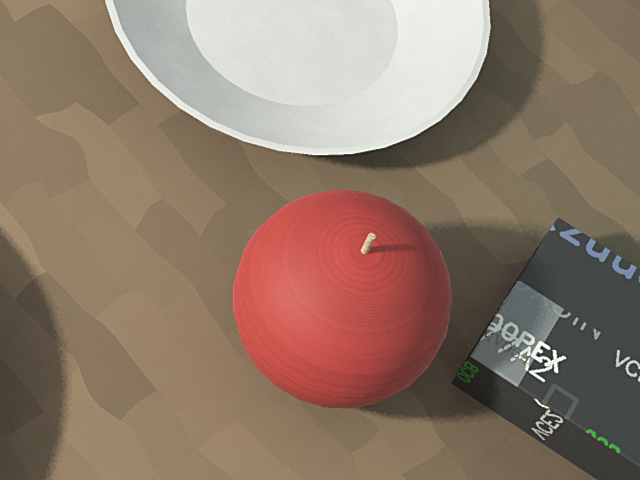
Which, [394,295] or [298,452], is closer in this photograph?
[394,295]

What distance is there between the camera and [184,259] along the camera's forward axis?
1.683 ft

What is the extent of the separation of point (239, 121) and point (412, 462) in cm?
14.8

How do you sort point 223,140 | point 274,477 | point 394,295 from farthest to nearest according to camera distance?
1. point 223,140
2. point 274,477
3. point 394,295

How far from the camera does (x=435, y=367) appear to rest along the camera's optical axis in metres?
0.512

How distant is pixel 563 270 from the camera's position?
1.680ft

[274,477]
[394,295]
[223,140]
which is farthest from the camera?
[223,140]

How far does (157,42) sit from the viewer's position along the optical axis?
0.542 meters

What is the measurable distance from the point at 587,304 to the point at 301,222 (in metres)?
0.123

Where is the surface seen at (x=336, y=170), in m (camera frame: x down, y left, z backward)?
(-0.028, -0.007, -0.546)

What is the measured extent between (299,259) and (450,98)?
134 mm

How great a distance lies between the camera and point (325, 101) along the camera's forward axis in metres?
0.557

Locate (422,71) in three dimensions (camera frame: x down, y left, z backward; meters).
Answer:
(-0.071, -0.043, -0.565)

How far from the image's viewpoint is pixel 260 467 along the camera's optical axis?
1.571 ft

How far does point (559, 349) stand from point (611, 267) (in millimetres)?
44

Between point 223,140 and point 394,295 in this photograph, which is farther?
point 223,140

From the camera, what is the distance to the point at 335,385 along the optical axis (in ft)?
1.480

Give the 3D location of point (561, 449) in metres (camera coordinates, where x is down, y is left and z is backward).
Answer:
(0.078, -0.090, -0.500)

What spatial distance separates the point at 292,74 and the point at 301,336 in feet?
0.507

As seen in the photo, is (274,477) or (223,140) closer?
(274,477)

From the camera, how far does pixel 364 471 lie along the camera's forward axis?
1.594 ft

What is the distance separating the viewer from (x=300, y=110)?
1.805ft
